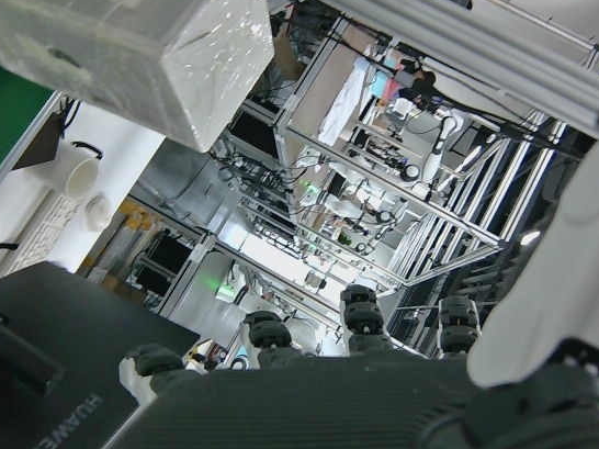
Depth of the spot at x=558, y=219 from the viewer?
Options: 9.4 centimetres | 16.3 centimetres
9.4 centimetres
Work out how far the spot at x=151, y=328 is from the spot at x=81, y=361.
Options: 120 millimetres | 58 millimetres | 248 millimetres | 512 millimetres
120 millimetres
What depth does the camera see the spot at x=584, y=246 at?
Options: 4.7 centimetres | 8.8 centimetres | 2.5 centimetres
8.8 centimetres
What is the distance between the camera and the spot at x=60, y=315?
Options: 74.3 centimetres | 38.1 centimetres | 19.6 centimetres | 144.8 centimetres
74.3 centimetres
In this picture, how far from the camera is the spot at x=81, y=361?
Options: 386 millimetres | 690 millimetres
690 millimetres
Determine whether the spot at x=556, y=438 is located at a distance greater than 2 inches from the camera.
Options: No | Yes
Yes
